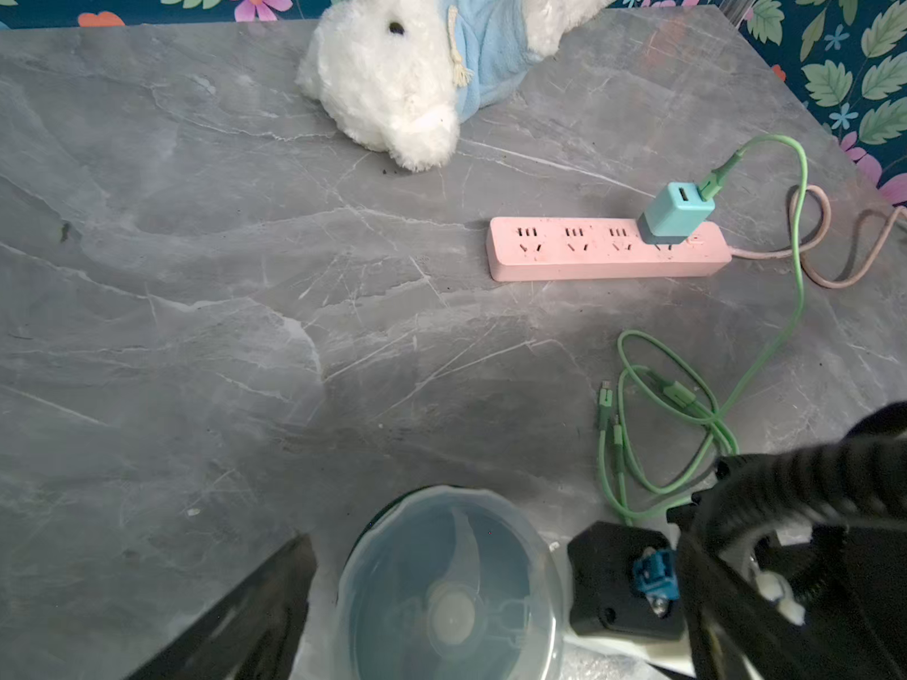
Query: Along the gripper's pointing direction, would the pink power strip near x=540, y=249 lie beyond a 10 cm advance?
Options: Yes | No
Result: Yes
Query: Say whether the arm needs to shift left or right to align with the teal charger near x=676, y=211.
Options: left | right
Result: right
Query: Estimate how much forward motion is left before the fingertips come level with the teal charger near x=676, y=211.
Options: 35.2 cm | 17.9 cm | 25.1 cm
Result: 25.1 cm
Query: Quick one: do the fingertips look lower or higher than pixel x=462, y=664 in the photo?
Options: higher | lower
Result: higher
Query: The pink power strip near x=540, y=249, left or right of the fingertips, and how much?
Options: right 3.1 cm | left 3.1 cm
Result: right 3.1 cm
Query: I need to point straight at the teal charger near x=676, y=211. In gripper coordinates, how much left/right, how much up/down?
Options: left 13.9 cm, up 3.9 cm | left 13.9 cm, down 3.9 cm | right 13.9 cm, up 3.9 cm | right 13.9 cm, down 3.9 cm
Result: right 13.9 cm, up 3.9 cm
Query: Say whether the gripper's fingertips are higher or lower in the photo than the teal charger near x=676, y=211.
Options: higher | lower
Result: lower
